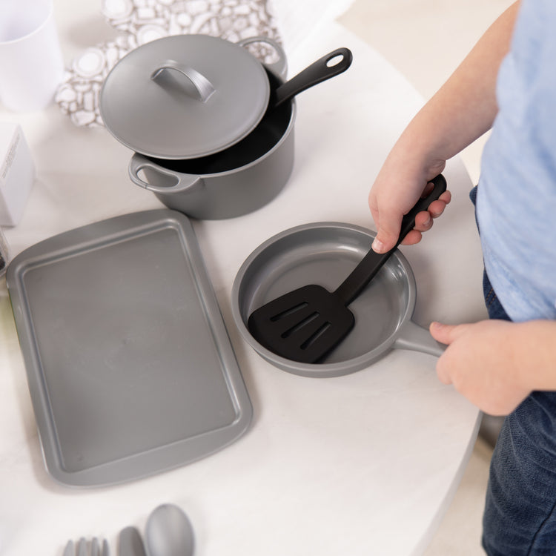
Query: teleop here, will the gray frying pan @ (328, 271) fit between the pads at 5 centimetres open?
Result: No.
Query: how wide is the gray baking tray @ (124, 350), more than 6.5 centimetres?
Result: Yes.
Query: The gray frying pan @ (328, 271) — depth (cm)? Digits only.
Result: 78.7
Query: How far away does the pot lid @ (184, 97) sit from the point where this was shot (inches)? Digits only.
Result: 30.2
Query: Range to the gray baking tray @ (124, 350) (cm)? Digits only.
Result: 75.2
